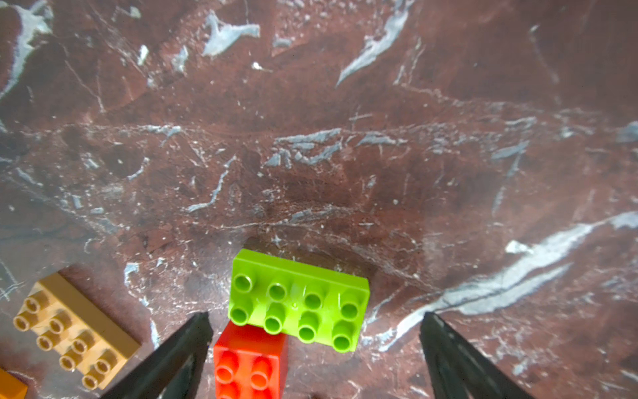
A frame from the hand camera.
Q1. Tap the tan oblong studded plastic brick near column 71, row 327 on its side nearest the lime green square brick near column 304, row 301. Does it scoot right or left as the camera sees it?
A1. left

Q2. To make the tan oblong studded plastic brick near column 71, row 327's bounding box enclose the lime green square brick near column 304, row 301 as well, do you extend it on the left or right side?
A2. right

